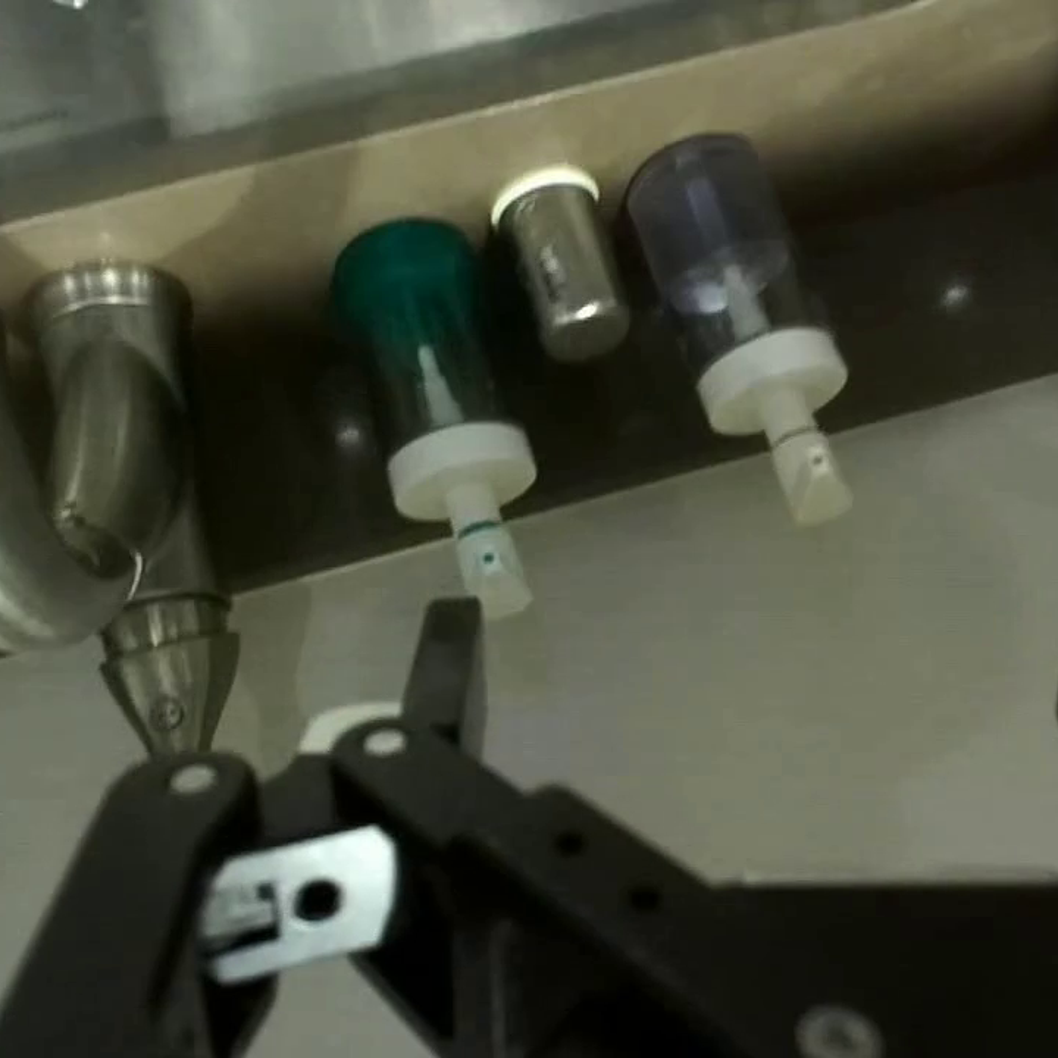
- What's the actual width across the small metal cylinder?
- 3.8 cm
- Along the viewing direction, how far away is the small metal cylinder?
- 44.2 cm
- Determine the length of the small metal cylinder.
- 8.3 cm
